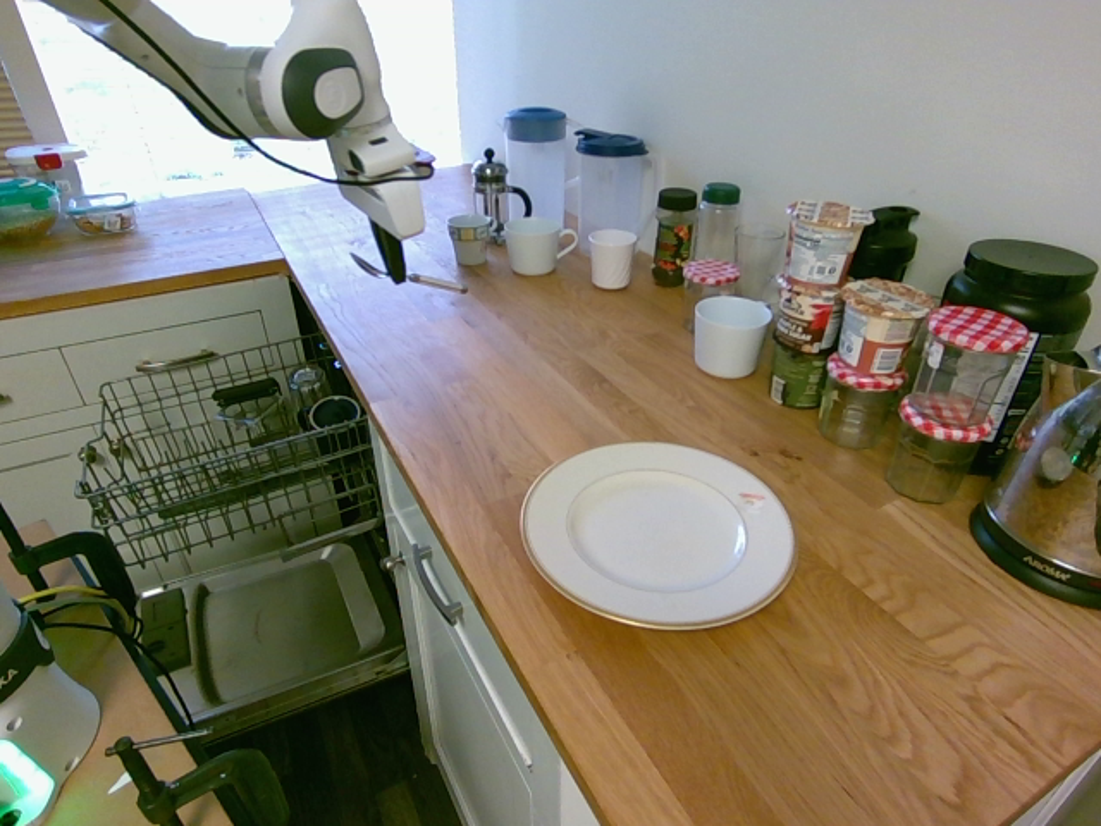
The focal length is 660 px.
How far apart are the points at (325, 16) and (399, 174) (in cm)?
16.9
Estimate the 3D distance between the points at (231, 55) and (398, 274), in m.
0.319
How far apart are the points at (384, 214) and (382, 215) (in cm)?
0.9
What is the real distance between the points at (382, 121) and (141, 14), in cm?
24.7
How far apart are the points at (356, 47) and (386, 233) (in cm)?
21.9
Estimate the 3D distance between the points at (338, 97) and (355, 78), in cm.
3.5
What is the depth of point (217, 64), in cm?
67.5
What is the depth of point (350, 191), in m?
0.885
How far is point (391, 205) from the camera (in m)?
0.768
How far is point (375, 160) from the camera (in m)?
0.747
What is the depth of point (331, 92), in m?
0.675
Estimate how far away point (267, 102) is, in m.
0.659
